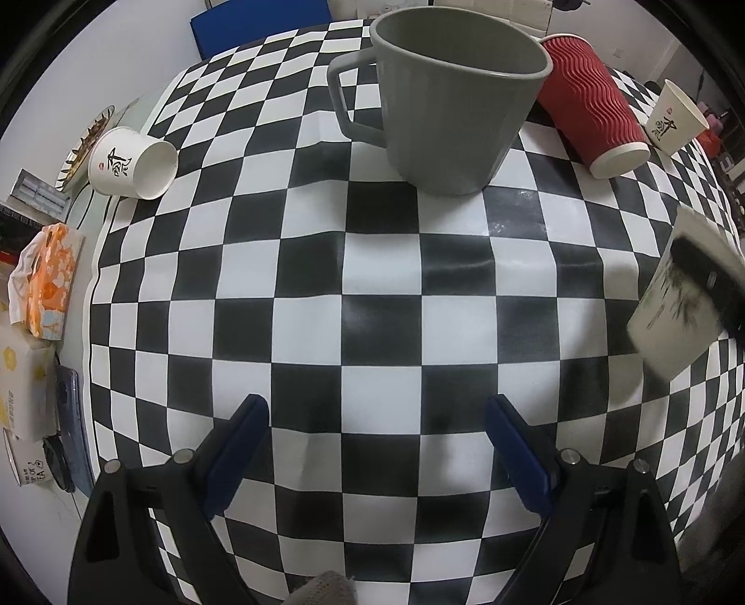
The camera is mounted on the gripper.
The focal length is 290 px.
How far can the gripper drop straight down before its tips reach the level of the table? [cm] 2.5cm
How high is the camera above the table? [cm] 15.9cm
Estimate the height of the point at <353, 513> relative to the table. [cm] 0.0cm
